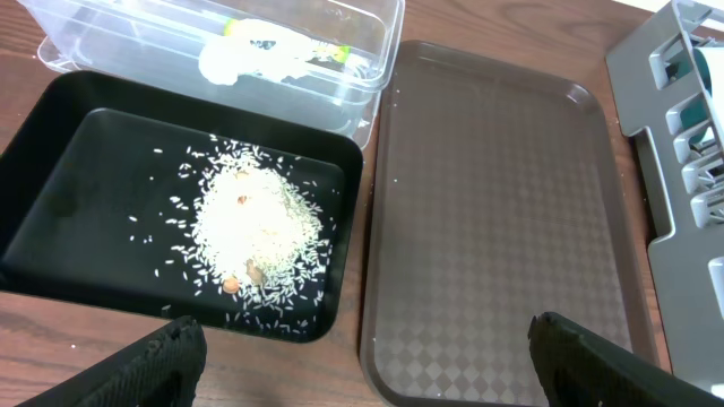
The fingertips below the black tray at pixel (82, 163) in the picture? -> Yes.
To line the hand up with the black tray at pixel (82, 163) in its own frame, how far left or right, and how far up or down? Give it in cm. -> Move the gripper 25.0 cm to the left and 3.7 cm down.
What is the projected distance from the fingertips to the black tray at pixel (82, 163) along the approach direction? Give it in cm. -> Around 23.3 cm to go.
